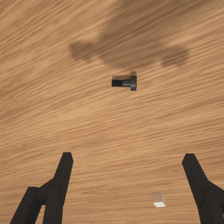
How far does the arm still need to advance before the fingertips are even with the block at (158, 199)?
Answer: 0.095 m more.
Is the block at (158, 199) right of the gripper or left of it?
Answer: I'd say right.
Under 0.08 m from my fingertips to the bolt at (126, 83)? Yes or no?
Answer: No.
